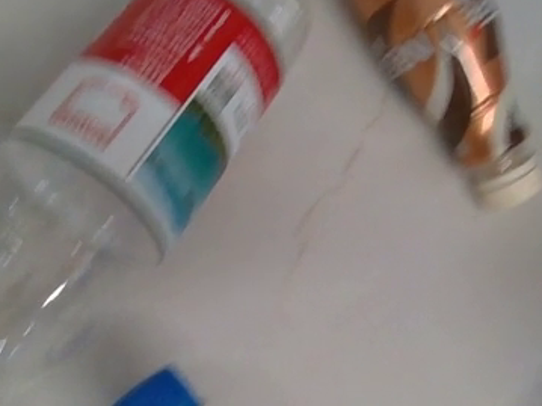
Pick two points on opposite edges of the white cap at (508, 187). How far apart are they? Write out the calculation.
Actual size ≈ 3.3 cm
Endpoints: (478, 200), (541, 175)
Apparent size = √((541 - 478)² + (200 - 175)²) = 68 px
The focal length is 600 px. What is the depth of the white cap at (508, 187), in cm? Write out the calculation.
Depth = focal length · actual size / apparent size = 600 · 3.3 / 68 = 29.1 cm
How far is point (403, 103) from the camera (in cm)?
32.2
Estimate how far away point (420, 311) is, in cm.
29.4
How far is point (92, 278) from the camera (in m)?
0.231
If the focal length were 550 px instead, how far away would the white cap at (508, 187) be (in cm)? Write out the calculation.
Depth = focal length · actual size / apparent size = 550 · 3.3 / 68 = 26.7 cm
